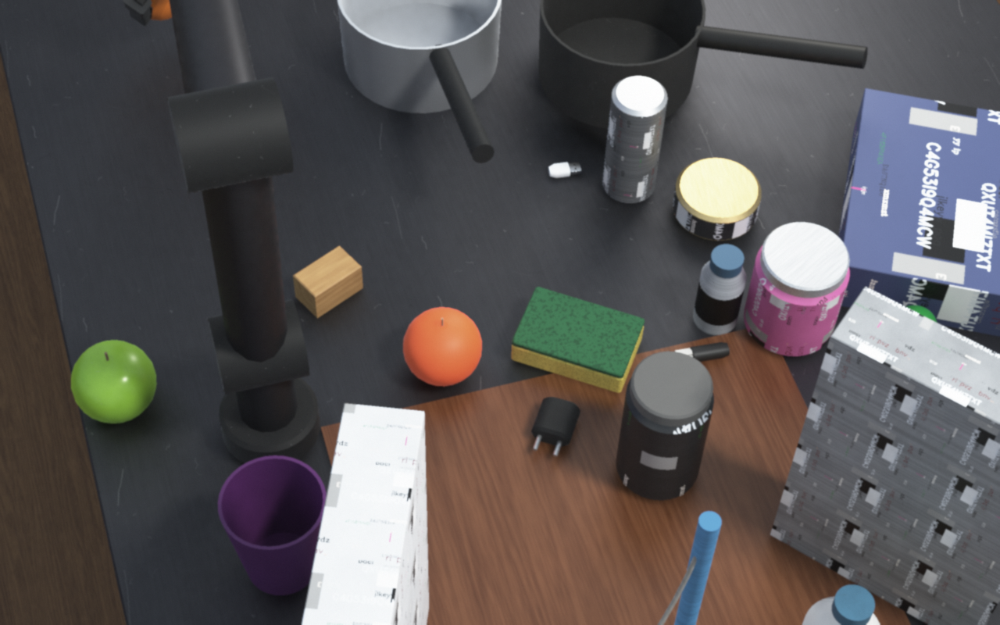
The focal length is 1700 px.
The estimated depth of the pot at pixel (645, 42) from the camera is one hundred eighty-four centimetres.
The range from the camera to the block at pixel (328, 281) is one hundred sixty centimetres.
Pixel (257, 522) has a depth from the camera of one hundred forty-five centimetres.
